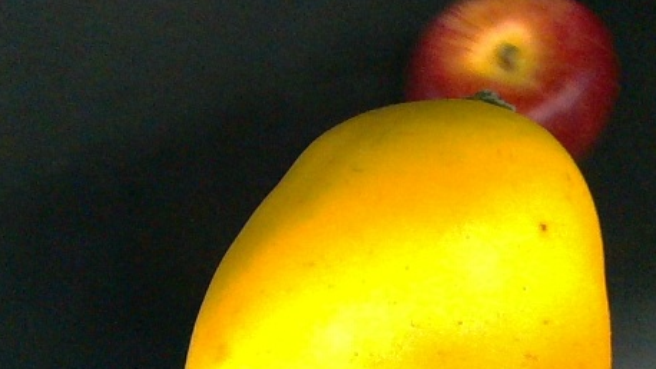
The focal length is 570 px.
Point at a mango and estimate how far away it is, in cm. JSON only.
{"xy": [400, 312], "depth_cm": 6.5}
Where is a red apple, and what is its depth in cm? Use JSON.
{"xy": [513, 56], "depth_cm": 21.3}
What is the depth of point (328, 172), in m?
0.075
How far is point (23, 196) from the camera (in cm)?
31.9
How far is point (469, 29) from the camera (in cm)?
22.0
